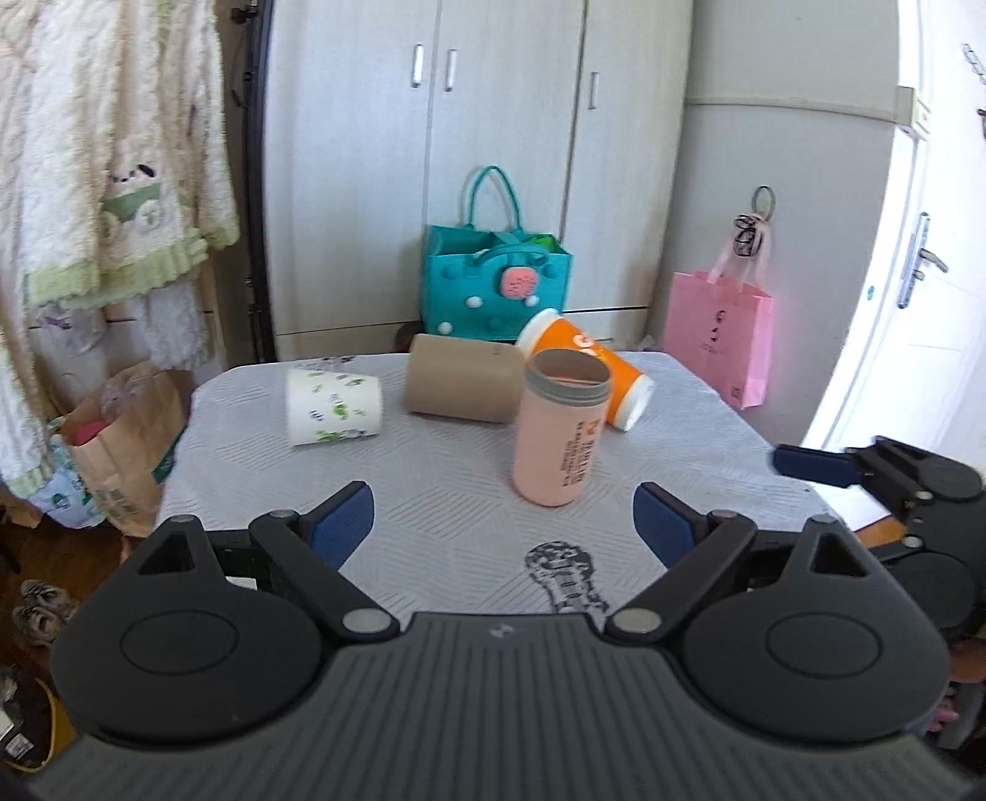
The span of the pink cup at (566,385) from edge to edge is 0.059 m.
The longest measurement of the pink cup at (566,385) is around 0.120 m.
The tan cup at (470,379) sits 0.413 m from the camera.
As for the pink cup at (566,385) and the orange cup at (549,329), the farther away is the orange cup.
